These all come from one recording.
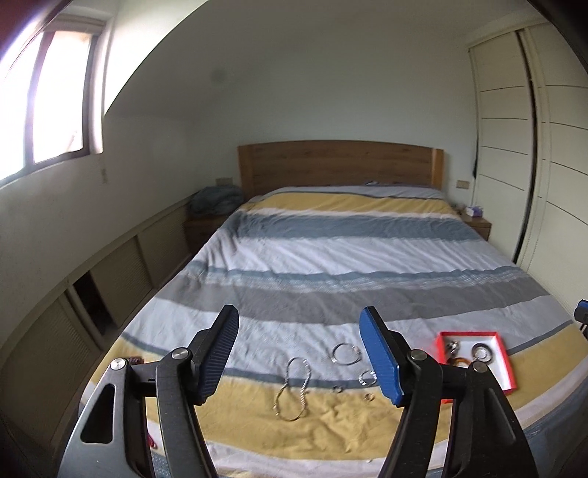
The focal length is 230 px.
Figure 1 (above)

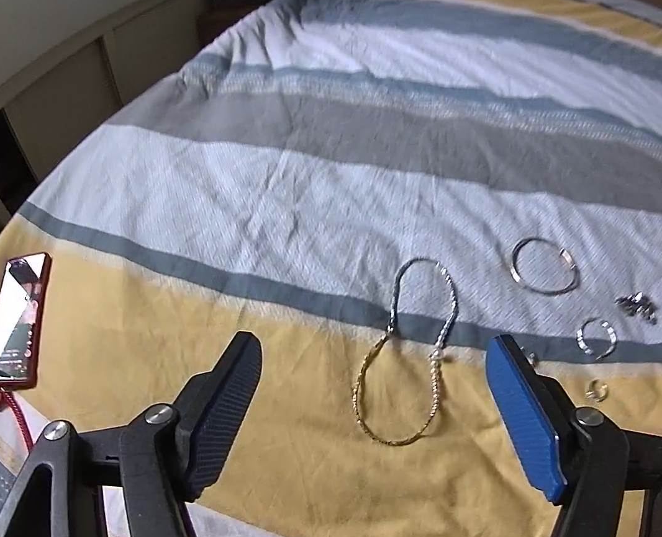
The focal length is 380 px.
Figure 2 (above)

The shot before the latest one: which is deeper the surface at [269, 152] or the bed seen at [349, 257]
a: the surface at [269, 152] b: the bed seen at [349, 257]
a
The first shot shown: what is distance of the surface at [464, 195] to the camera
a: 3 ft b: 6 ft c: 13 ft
b
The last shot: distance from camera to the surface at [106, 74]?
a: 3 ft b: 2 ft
a
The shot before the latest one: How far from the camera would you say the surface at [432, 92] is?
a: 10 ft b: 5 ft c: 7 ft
b
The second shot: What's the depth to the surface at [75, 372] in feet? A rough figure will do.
1 ft.
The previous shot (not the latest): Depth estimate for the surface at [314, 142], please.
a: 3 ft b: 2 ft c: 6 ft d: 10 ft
c
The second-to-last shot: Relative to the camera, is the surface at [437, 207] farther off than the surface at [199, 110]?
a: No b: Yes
a
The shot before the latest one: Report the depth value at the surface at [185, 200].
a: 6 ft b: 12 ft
a
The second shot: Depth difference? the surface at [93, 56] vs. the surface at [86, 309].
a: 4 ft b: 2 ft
b
